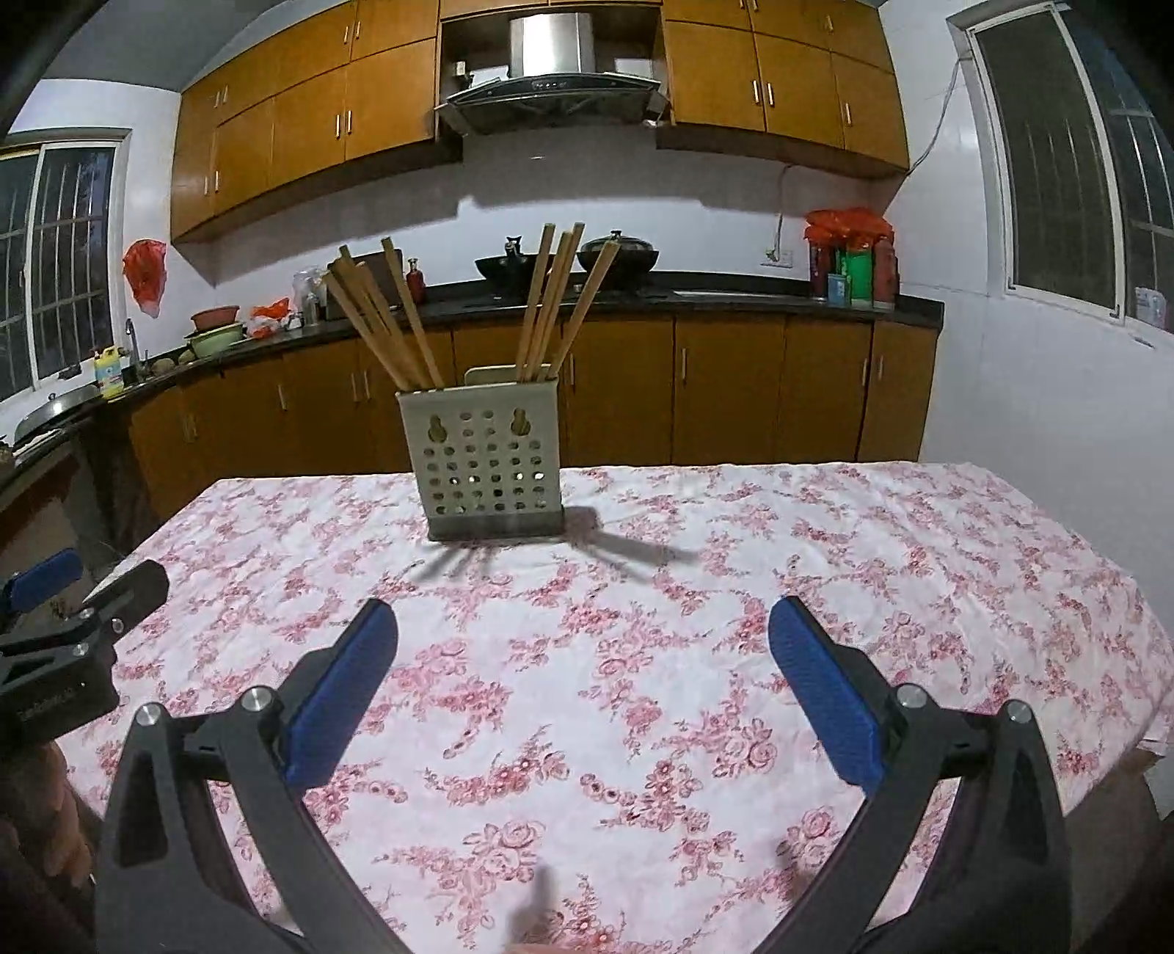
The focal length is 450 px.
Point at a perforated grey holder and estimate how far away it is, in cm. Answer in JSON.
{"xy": [483, 442], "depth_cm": 36.7}
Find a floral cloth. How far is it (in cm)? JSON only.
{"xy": [585, 753], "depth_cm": 21.0}
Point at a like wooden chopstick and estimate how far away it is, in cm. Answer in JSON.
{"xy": [609, 253], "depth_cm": 28.2}
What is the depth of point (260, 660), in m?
0.251
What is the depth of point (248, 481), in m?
0.538
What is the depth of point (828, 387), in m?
1.512
